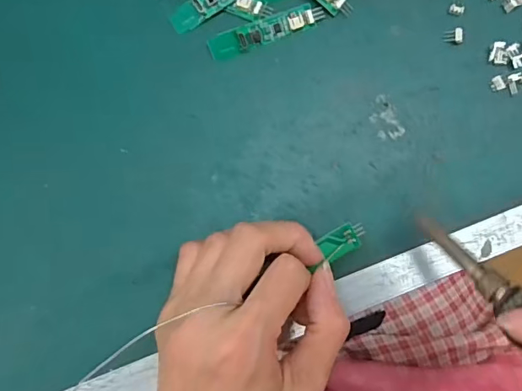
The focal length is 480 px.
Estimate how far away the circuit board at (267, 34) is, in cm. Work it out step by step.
Edges: (210, 51), (322, 9)
True size: about 7.0 cm
Size in pixels = sqrt((322 - 210)^2 + (51 - 9)^2) = 120 px
Depth = focal length * true size / size in pixels = 480 * 7.0 / 120 = 28.0 cm
